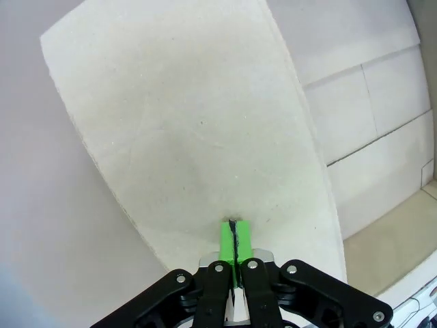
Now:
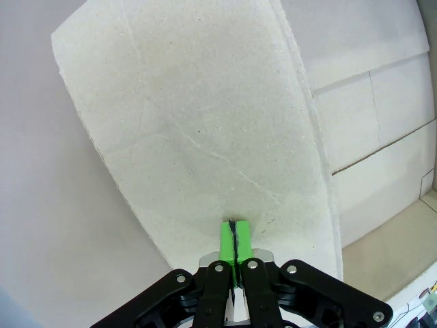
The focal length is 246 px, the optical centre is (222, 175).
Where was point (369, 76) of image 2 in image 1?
[362, 69]
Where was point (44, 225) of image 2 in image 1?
[58, 217]
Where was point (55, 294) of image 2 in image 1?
[67, 288]
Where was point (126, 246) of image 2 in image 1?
[137, 236]
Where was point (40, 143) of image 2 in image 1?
[57, 138]
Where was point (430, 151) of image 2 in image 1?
[428, 141]
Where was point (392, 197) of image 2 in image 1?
[393, 186]
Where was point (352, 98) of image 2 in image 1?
[346, 90]
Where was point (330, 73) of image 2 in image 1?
[323, 67]
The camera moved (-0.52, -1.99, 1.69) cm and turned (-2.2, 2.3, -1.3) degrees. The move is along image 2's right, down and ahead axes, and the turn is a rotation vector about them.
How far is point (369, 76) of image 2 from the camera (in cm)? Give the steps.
Same point in image 1: (362, 69)
Lens distortion: too large to triangulate
Depth ≈ 21.3 cm
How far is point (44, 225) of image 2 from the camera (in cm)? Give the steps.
Same point in image 1: (58, 217)
Lens distortion: too large to triangulate
Depth ≈ 22.4 cm
